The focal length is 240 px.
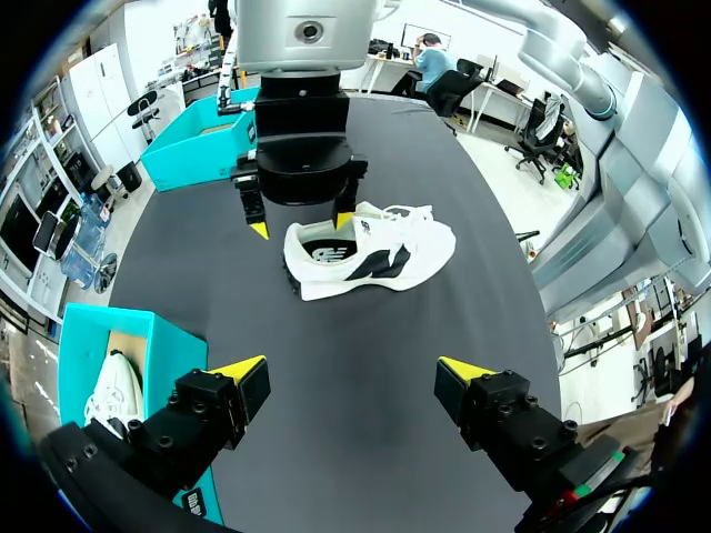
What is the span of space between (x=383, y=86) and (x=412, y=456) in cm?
350.2

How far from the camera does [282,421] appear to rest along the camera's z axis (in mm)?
271

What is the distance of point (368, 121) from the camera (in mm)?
684

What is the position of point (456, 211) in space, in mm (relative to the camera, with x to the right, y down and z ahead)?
(235, -140, 492)

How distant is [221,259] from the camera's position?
38.6 cm

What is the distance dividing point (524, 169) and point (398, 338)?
10.168 feet

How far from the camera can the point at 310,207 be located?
461 millimetres

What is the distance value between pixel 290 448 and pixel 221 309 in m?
0.24

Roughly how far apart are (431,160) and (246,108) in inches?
22.83

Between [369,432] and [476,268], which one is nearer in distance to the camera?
[369,432]

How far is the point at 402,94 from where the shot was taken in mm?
2103

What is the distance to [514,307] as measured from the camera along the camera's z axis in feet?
1.26

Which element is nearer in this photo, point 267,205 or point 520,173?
point 267,205

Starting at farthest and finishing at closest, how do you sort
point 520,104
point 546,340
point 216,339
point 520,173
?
point 520,104
point 520,173
point 546,340
point 216,339

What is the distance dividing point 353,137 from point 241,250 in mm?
472

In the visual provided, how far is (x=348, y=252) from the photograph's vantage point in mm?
363

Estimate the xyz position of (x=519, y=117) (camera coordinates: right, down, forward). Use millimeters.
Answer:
(2891, -2712, 2636)

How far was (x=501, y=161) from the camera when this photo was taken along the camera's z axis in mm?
2118

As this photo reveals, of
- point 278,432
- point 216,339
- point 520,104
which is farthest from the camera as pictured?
point 520,104

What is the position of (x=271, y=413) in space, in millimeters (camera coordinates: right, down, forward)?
(-116, 200, 275)

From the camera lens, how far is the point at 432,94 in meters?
1.71

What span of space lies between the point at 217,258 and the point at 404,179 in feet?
1.49
